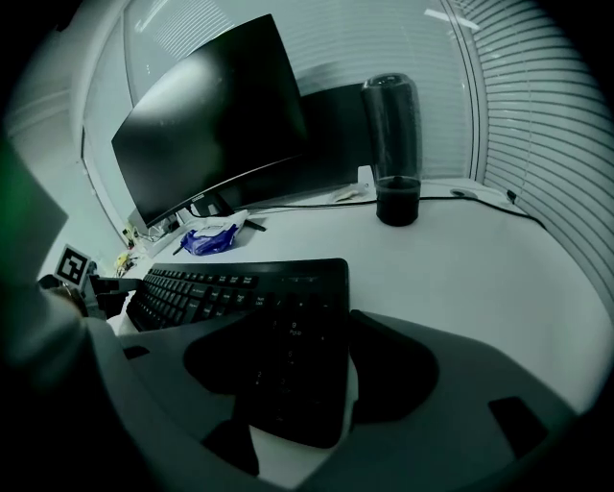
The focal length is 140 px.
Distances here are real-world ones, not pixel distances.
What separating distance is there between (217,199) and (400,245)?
0.489 meters

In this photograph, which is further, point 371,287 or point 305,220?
point 305,220

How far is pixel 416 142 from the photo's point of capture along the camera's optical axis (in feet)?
0.448

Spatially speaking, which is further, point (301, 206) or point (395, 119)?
point (301, 206)

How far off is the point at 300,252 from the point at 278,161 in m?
0.200

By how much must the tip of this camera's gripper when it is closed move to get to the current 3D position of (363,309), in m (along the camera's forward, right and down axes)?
(0.023, 0.062, 0.016)

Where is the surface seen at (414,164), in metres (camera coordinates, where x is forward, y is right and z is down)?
(0.153, 0.142, -0.099)

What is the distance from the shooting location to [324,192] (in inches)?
15.40

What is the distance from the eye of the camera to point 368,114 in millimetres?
146

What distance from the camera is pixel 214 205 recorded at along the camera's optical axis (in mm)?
496

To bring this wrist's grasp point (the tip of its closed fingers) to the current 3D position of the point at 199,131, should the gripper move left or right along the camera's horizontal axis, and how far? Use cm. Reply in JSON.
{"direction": "left", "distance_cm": 23.6}

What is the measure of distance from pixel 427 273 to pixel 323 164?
0.342 metres

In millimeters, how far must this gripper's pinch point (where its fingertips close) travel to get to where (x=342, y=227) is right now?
172

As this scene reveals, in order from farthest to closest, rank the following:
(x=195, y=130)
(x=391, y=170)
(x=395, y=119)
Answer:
(x=195, y=130) → (x=391, y=170) → (x=395, y=119)

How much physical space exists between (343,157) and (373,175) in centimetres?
9.2

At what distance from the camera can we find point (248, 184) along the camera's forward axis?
0.433m

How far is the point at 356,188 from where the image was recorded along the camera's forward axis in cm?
34.3

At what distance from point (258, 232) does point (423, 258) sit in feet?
0.988

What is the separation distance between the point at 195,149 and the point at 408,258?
1.520ft

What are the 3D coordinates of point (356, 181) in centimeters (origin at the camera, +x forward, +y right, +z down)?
(37.2, 13.6, -16.2)

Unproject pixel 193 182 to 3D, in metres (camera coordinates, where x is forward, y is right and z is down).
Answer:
(0.298, -0.288, -0.147)

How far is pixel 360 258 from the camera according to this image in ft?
0.599

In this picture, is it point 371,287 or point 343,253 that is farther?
point 343,253

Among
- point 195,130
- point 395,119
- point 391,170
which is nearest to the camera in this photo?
point 395,119

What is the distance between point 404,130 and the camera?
0.131 m

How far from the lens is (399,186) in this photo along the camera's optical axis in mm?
176
